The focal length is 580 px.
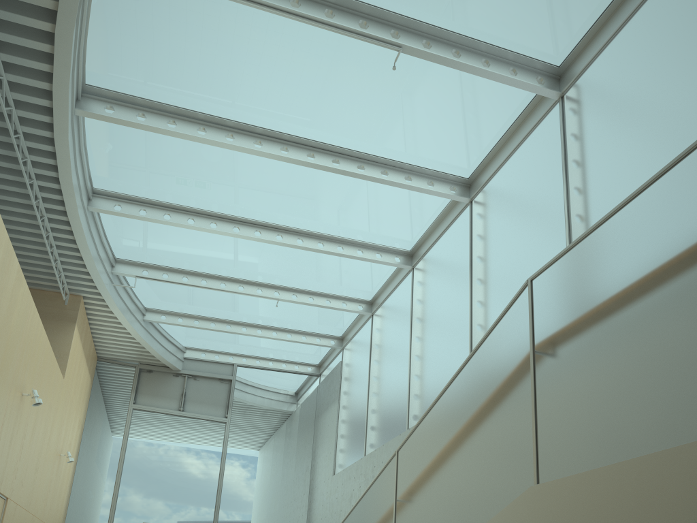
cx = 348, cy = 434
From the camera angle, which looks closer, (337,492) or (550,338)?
(550,338)

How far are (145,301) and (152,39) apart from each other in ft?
18.4

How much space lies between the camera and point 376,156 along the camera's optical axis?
22.0 ft

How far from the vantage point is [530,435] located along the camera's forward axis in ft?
8.43

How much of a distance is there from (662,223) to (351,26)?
4.13 metres

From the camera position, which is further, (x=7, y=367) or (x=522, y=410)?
(x=7, y=367)

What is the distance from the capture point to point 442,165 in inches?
269

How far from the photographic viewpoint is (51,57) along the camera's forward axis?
495cm

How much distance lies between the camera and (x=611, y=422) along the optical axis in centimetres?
211

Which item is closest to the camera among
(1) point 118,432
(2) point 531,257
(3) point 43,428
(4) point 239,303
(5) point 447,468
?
(5) point 447,468

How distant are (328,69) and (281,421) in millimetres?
8090

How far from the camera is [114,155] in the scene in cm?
672

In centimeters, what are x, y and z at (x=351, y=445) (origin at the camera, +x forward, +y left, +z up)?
(1034, -5, -18)

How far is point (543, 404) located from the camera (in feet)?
8.25

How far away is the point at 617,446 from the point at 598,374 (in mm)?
310

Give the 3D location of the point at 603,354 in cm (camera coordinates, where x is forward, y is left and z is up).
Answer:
(220, -97, 31)

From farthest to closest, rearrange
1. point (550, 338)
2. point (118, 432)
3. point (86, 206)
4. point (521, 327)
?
point (118, 432) > point (86, 206) > point (521, 327) > point (550, 338)

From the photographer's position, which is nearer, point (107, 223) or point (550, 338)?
point (550, 338)

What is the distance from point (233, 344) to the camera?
1232 centimetres

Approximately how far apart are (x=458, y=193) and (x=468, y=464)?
16.9 feet

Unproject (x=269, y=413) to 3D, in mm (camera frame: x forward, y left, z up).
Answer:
(12804, 1741, 464)

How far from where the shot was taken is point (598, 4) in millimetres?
4904

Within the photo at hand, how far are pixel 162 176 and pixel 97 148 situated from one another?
0.76 m
